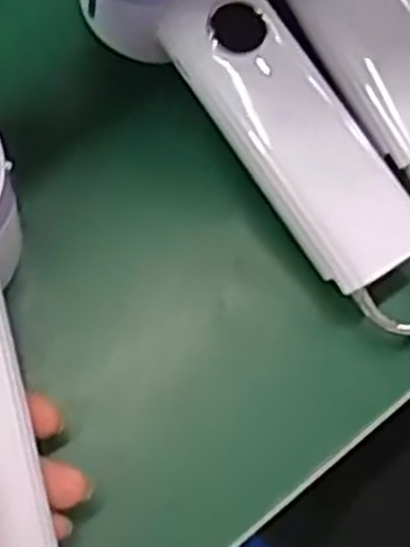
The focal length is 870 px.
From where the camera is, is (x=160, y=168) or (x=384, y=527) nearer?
(x=160, y=168)

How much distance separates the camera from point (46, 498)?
0.852 feet

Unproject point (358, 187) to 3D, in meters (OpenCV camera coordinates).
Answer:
(0.053, -0.030, 0.304)

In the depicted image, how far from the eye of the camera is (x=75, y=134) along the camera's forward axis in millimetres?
332

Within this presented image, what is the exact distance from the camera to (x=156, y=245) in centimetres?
32.1

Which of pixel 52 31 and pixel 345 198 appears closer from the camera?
pixel 345 198

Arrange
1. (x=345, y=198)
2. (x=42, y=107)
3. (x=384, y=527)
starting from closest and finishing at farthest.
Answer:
1. (x=345, y=198)
2. (x=42, y=107)
3. (x=384, y=527)

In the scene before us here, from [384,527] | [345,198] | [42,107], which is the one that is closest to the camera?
[345,198]

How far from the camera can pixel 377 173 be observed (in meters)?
0.309

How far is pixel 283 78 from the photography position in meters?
0.308

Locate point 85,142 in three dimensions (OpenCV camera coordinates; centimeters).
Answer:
(-4.6, -5.1, 33.1)

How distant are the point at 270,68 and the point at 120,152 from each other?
6.6 cm

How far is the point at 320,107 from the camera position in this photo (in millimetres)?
310

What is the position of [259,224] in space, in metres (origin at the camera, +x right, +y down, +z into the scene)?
(0.020, -0.018, 0.321)

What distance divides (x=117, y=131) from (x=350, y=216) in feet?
0.313

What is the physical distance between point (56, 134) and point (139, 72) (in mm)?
42

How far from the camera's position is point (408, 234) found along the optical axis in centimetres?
30.3

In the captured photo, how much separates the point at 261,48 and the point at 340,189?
5.7 cm

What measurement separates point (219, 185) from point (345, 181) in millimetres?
48

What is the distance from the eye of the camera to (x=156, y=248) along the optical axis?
0.321 meters

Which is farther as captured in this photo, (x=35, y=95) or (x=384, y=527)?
(x=384, y=527)

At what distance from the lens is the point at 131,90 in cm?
33.5
